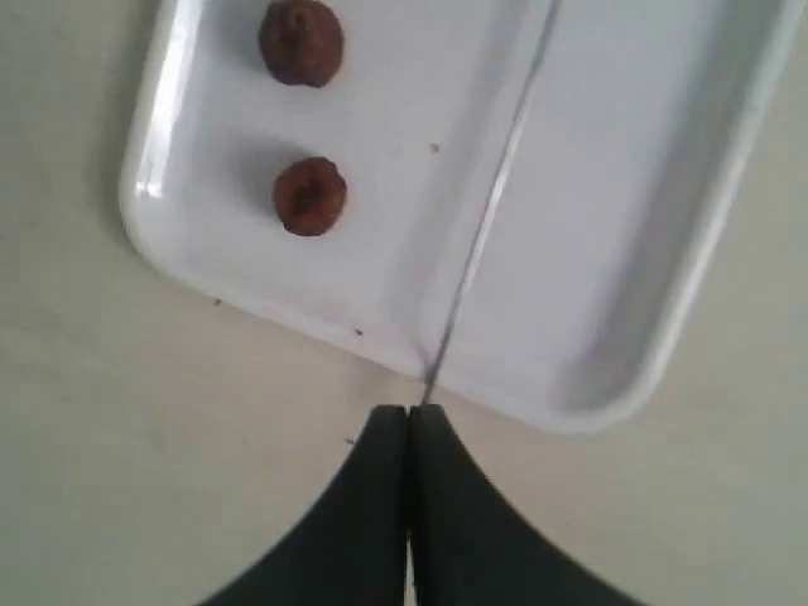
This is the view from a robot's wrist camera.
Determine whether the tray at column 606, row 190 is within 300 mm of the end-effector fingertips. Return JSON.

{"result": true}

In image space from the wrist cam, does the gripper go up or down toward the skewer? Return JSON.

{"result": "up"}

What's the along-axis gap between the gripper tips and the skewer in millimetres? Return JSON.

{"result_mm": 108}

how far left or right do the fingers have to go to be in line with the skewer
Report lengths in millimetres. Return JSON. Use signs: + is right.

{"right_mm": 29}

